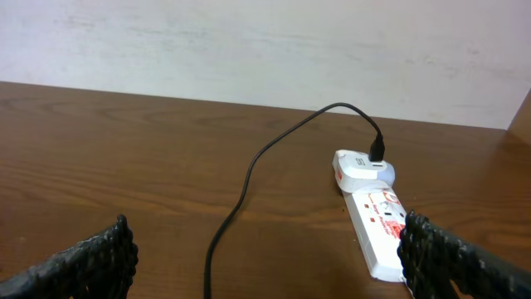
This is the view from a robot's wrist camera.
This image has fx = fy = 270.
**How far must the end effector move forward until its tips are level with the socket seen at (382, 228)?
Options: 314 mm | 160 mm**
160 mm

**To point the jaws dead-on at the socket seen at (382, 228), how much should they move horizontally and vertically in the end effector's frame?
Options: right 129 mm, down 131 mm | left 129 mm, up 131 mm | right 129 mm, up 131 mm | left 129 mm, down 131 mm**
right 129 mm, down 131 mm

